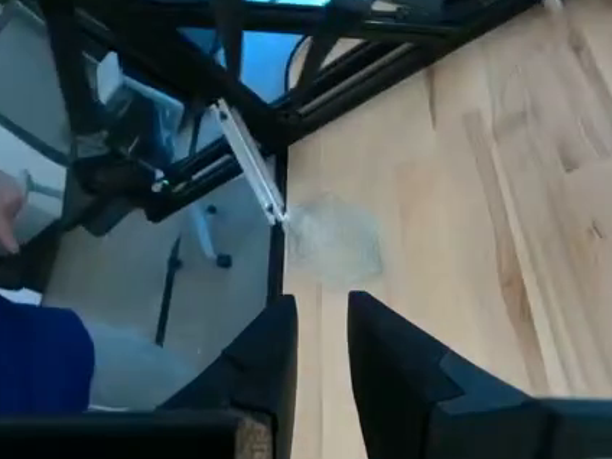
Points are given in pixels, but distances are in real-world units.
How far is point column 201, row 26 away from point column 364, row 150? 20.4 centimeters
Of point column 530, row 334 and point column 153, row 2, is the latter farther from the camera? yes
Looking at this photo, what's the depth of point column 201, row 26? 45.0 centimeters
Which is more close to camera, point column 490, row 442 or point column 601, row 235? point column 490, row 442
Give the depth of point column 316, row 137 relative to the camera. 56.3 centimeters
How much distance separates the camera from point column 364, row 150? 49.6 centimeters
